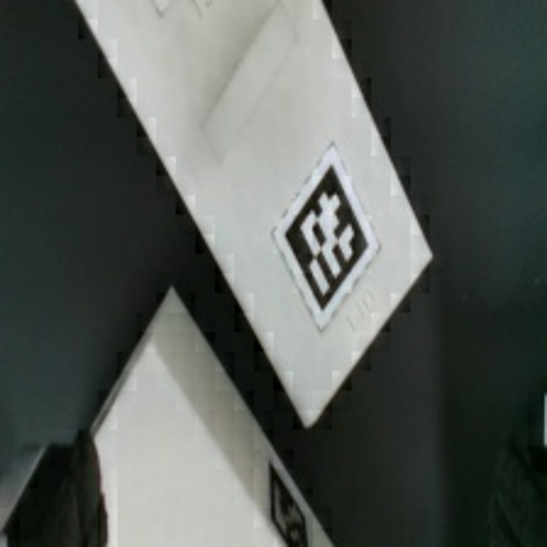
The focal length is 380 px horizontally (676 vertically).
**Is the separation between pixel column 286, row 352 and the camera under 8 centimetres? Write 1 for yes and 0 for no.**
0

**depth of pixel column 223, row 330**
~14.2 centimetres

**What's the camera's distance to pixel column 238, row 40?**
~11.8 centimetres

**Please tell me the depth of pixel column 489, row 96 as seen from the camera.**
~13.4 centimetres

